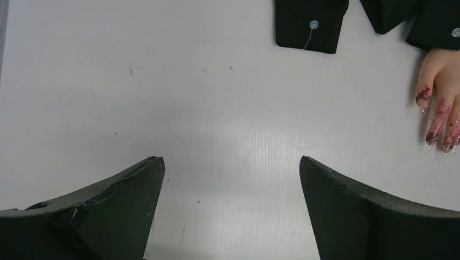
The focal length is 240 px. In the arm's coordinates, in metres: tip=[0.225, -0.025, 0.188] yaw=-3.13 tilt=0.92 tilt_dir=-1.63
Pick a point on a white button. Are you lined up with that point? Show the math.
White button: at (313, 24)
Spot straight below the gripper: (220, 151)
Gap right in the picture ~ 0.125 m
Gap up in the picture ~ 0.175 m
Picture right, in the arm's axes = (cos(yaw), sin(yaw)) = (cos(-3.13), sin(-3.13)) = (-1.000, -0.012)
Picture up, in the arm's axes = (-sin(yaw), cos(yaw)) = (0.012, -1.000)
Move = gap right * picture right + gap up * picture up = 0.125 * (-1.000, -0.012) + 0.175 * (0.012, -1.000) = (-0.123, -0.176) m
Goal = tip + move = (0.225, -0.025) + (-0.123, -0.176) = (0.102, -0.201) m
Length of the move = sqrt((-0.123)**2 + (-0.176)**2) = 0.215 m
Lined up (within 0.02 m)? 0.215 >= 0.02, so no
